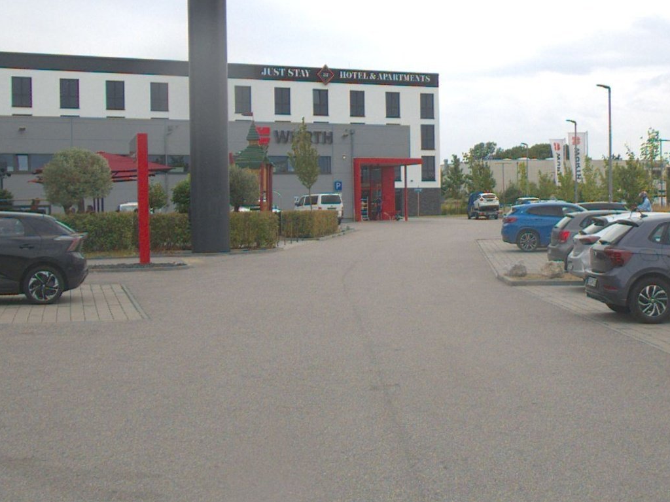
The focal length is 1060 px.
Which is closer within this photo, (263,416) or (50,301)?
(263,416)

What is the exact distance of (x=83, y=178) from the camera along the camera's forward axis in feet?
109

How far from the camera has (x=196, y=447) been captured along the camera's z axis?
7.22 metres

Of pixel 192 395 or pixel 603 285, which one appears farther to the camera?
pixel 603 285

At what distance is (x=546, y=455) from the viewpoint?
21.8ft

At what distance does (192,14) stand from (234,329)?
20977 mm

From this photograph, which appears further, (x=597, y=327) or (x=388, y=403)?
(x=597, y=327)

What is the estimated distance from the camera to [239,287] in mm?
21335

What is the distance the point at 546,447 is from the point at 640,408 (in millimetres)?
1629

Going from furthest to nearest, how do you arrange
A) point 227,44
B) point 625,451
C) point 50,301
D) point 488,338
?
point 227,44 → point 50,301 → point 488,338 → point 625,451

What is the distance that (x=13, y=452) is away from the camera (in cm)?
694

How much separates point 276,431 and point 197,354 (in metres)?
4.51

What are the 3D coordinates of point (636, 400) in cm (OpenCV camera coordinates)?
(247, 117, 856)

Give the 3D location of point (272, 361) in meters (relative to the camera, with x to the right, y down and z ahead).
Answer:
(-0.64, 1.09, 11.04)

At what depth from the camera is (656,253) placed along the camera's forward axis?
47.1 ft

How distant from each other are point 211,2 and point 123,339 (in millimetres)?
21810

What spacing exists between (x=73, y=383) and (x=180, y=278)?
14.4m

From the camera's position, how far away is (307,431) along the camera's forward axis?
7.53 metres

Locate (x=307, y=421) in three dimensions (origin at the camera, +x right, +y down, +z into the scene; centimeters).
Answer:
(-19, 119, 780)

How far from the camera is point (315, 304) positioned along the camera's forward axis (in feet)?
57.9

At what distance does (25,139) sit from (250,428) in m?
62.9

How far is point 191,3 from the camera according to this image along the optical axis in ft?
109

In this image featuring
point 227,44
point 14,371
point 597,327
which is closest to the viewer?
point 14,371
